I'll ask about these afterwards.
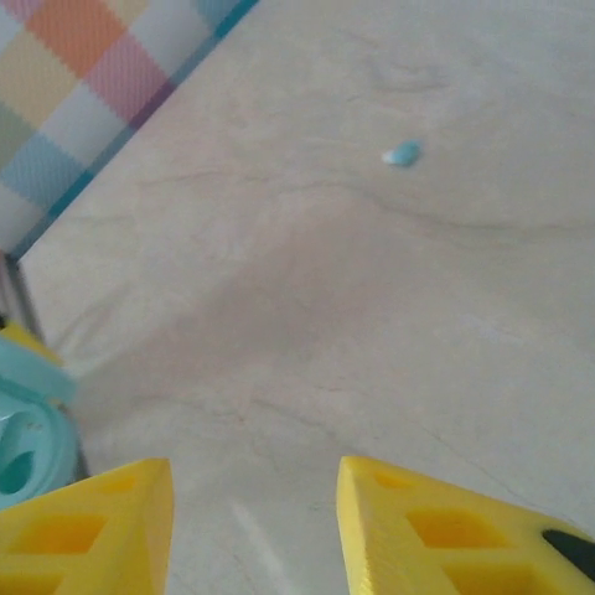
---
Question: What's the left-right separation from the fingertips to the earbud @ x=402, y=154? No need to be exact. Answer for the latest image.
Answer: 0.12 meters to the right.

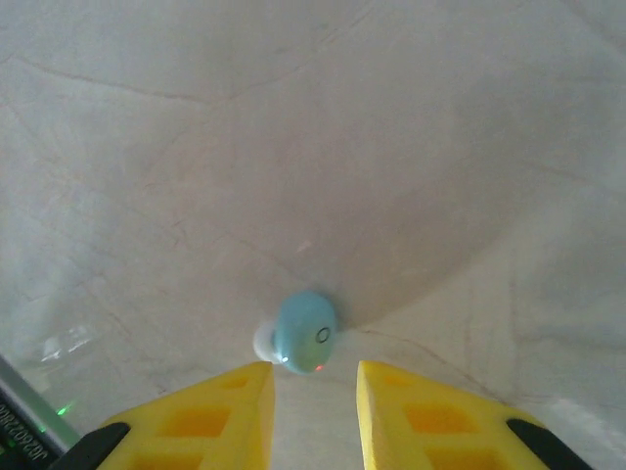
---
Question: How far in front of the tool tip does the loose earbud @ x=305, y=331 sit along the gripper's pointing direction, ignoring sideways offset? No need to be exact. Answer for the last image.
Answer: 0.01 meters.

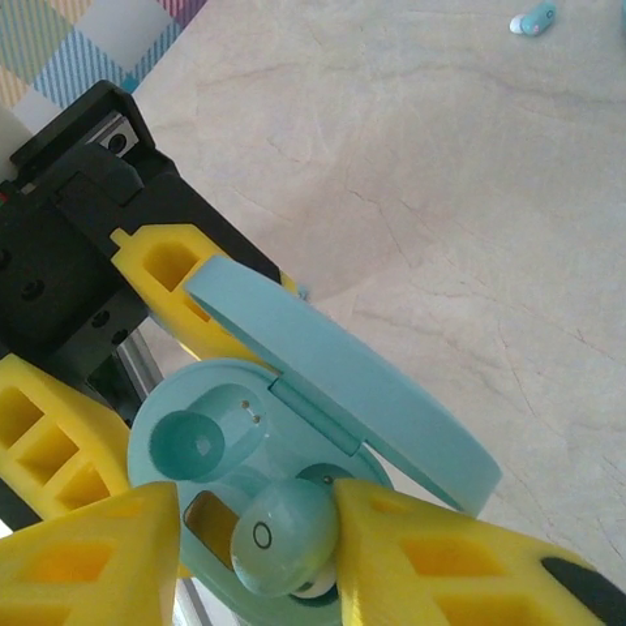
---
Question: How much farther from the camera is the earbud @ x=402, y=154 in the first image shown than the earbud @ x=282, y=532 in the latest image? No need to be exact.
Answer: 0.32 meters.

